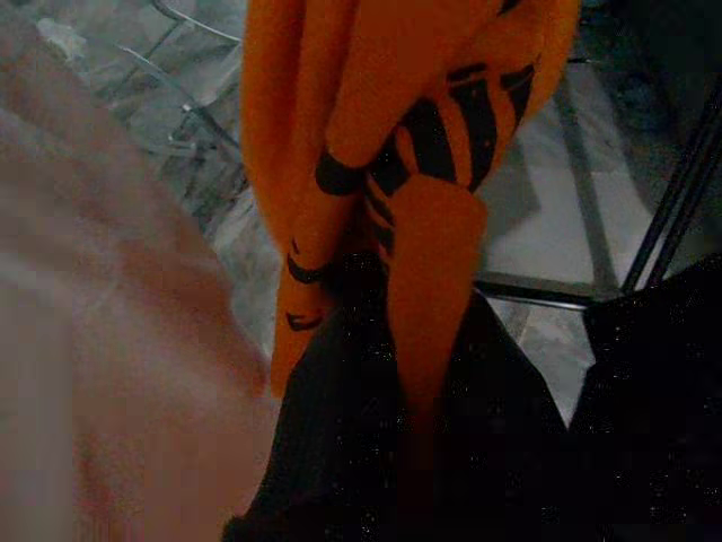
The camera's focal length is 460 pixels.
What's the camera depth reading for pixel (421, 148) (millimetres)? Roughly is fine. 61 millimeters.
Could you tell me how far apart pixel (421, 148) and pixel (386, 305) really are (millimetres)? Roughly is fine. 22 millimeters.
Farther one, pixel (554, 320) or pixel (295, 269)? Pixel (554, 320).
